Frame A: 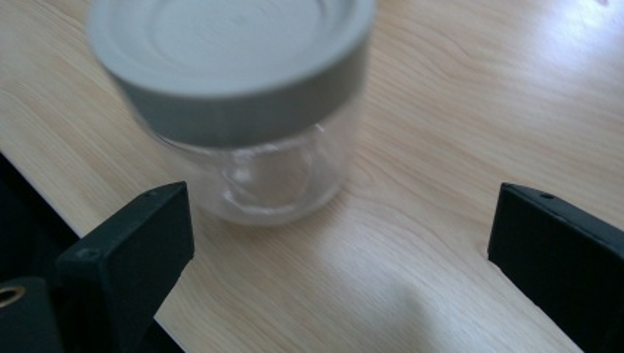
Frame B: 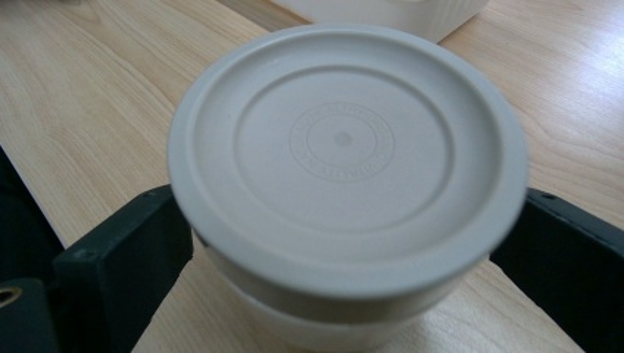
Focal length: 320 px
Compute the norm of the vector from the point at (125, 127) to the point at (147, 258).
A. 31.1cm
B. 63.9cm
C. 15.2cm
C

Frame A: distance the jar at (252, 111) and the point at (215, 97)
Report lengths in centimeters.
0.9cm

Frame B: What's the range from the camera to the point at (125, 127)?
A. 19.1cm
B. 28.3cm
A

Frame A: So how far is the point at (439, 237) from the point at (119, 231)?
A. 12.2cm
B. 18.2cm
A

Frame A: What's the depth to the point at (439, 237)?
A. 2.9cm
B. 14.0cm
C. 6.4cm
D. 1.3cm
B

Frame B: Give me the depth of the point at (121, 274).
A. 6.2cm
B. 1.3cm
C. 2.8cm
A

